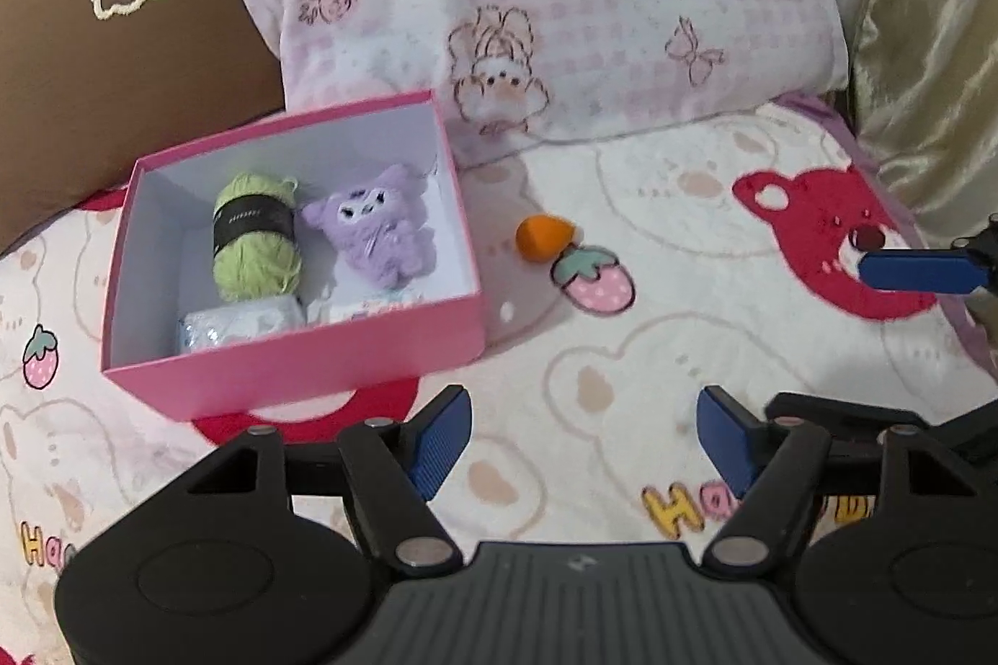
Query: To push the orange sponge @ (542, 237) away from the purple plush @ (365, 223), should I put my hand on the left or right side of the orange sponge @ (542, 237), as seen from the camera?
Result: left
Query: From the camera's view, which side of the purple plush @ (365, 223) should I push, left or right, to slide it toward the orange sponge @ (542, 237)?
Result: left
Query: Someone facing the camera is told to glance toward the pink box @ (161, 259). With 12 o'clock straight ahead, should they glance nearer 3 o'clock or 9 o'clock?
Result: 3 o'clock
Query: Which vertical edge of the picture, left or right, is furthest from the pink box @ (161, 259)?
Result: right
